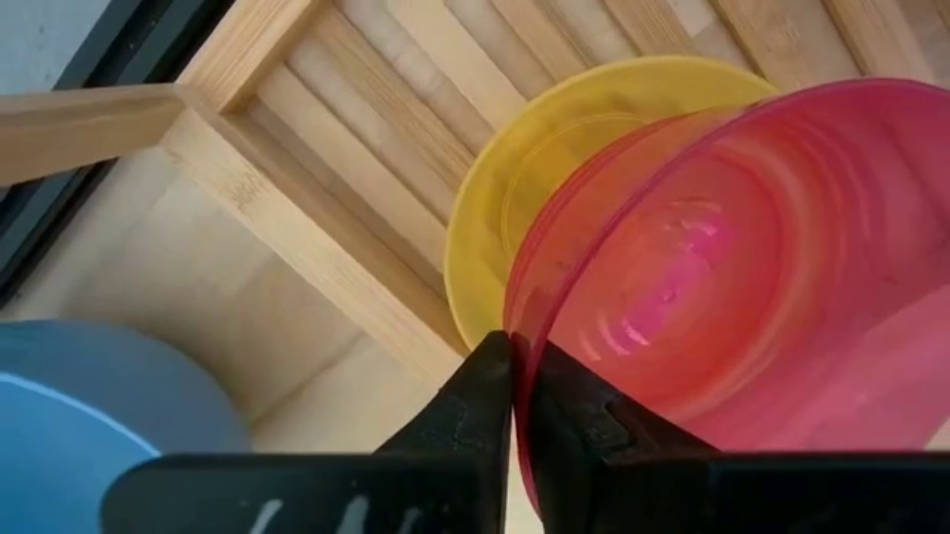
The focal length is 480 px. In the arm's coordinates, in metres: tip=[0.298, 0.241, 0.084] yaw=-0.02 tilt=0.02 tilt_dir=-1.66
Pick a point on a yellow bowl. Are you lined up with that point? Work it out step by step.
Yellow bowl: at (505, 193)
Spot straight below the gripper: (507, 256)
Offset right in the image ≈ -0.001 m
Offset up in the image ≈ 0.023 m
Image right, in the arm's axes = (cos(yaw), sin(yaw)) = (cos(-0.02), sin(-0.02)) = (1.000, -0.020)
Image up, in the arm's axes = (-sin(yaw), cos(yaw)) = (0.020, 1.000)
Move = offset right · image right + offset up · image up = -0.001 · (1.000, -0.020) + 0.023 · (0.020, 1.000) = (-0.001, 0.023) m
Target = tip + move = (0.298, 0.241) + (-0.001, 0.023) = (0.297, 0.264) m
Length of the move = √((-0.001)² + 0.023²) = 0.023 m
Lined up (within 0.02 m)? 0.023 ≥ 0.02, so no
